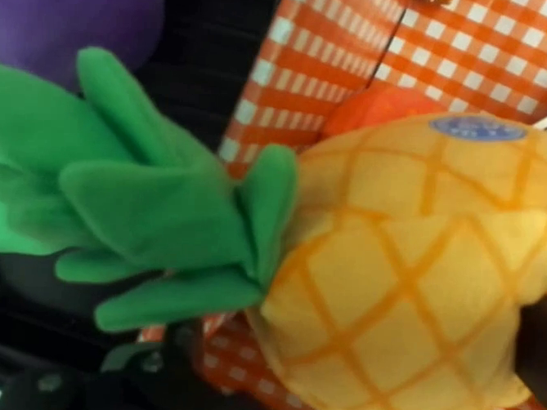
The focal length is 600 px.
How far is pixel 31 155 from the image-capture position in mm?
114

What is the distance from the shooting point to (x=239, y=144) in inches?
5.61

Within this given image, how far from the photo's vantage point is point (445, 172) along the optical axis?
0.451 ft

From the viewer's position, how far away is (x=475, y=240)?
0.426 feet

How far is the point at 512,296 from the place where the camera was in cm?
13.2

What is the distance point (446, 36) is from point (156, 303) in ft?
0.507

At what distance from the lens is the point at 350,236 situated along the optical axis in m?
0.129

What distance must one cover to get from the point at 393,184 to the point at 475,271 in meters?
0.026

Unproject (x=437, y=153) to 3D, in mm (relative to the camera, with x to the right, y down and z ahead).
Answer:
(38, -12, 142)

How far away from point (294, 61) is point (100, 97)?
5.1 centimetres

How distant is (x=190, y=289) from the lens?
124 mm

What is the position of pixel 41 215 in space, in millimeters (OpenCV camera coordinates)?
(-46, 2, 116)

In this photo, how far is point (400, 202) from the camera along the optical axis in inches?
5.24

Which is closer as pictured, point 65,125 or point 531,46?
point 65,125

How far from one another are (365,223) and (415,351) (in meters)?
0.031

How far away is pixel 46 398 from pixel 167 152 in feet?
0.165

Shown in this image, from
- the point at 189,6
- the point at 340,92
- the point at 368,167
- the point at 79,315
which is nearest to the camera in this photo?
the point at 368,167

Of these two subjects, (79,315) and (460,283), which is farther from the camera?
(79,315)

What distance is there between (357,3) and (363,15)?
0.011 m

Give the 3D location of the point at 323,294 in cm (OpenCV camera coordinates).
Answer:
(1.1, 1.9, 12.9)

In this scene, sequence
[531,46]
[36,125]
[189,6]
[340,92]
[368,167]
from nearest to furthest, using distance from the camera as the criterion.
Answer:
[36,125] → [368,167] → [340,92] → [531,46] → [189,6]

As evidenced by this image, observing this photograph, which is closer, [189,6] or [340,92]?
[340,92]

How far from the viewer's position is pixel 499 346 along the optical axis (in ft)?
0.447
